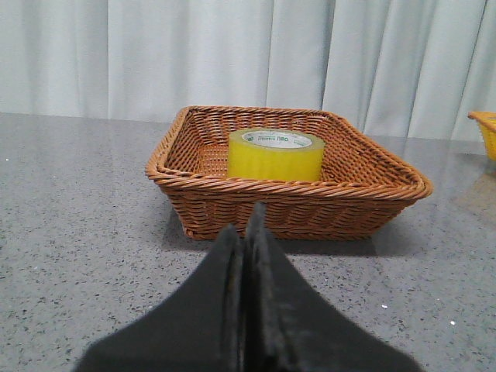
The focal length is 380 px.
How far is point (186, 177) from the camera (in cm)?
29.1
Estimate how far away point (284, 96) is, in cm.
76.8
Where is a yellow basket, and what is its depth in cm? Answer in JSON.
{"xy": [484, 122], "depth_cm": 59.0}
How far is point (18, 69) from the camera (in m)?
0.74
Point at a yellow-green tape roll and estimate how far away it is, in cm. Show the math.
Position in the image: (262, 153)
Endpoints: (229, 152), (322, 157)
Size in the image = √((322 − 229)² + (157 − 152)²) = 93 px
Real size ≈ 10.2 cm
Depth = focal length × real size / size in the image = 380 × 10.2 / 93 = 41.7 cm
